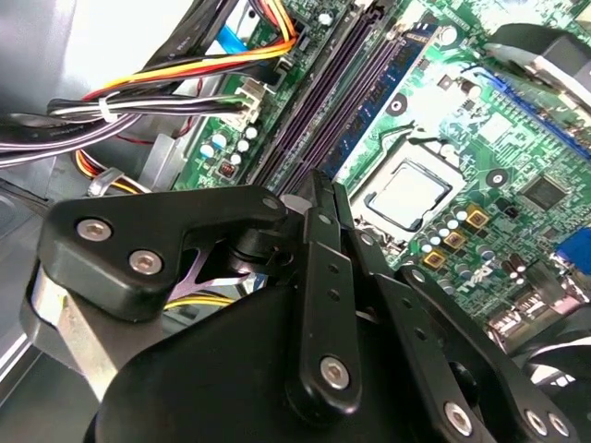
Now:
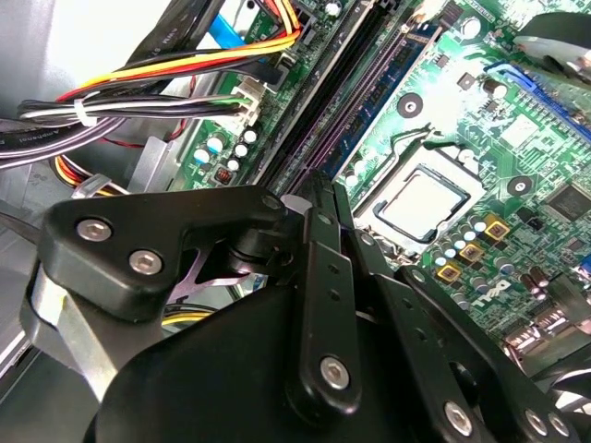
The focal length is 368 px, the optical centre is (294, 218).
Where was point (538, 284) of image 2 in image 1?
[517, 269]
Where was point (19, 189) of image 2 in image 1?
[43, 180]
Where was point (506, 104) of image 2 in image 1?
[482, 103]
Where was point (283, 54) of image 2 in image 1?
[281, 59]
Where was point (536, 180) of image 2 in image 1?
[511, 172]
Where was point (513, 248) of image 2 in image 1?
[494, 236]
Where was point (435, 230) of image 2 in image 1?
[421, 219]
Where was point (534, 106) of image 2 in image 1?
[507, 105]
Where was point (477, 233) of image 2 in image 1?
[460, 222]
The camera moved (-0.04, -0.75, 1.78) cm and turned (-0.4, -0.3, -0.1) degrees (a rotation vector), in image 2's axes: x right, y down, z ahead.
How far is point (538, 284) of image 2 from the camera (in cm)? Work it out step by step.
Match in image 1: (517, 269)
Lens distortion: small
With the camera's turn undone = (517, 269) rotated by (0.4, 0.3, 0.1) degrees = (519, 267)
Disparity in x = 519 - 538 = -19 px
Pixels from centre = 519 - 294 = 225 px
Depth = (focal length · move right - pixels from centre · move ahead) / disparity = (368 · (-0.04) - 225 · 1.78) / (-19) = (-14.72 - 400.5) / (-19) = -415.22 / (-19) = 21.9 cm
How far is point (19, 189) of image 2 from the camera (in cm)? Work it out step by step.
Match in image 1: (43, 180)
Lens distortion: small
With the camera's turn undone = (43, 180) rotated by (0.4, 0.3, 0.1) degrees = (46, 177)
Disparity in x = 46 - 19 = 27 px
Pixels from centre = 46 - 294 = -248 px
Depth = (focal length · move right - pixels from centre · move ahead) / disparity = (368 · (-0.04) - (-248) · 1.78) / 27 = (-14.72 - (-441.44)) / 27 = 426.72 / 27 = 15.8 cm
